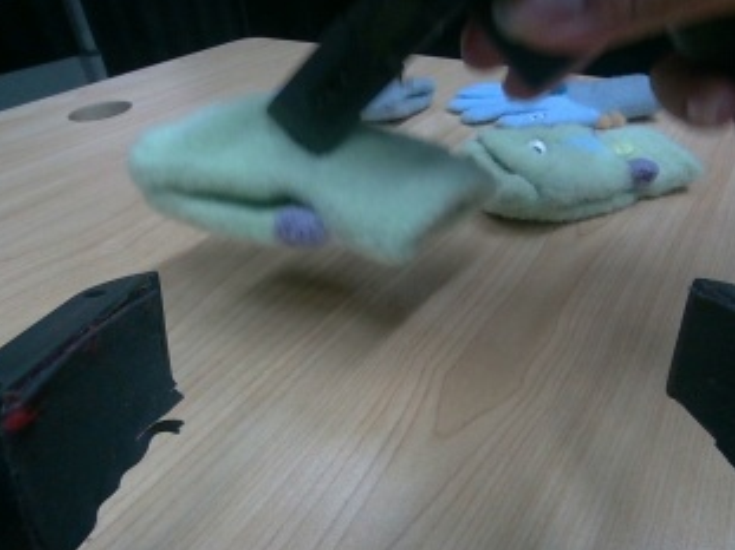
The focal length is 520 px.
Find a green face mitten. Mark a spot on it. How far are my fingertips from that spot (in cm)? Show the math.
Where the fingertips would meet: pixel (414, 310), depth ≈ 11.4 cm
Green face mitten: pixel (223, 173), depth ≈ 16.3 cm
Ahead = object depth - fingertip depth = 16.3 - 11.4 = 4.9 cm
Right of the fingertips ≈ -5.7 cm
Down from the fingertips ≈ -4.0 cm
Distance = √(ahead² + right² + down²) = √(4.9² + (-5.7)² + (-4.0)²) = 8.5 cm
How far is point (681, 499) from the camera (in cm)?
13.3
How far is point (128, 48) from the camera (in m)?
1.470
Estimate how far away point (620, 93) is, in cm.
33.9
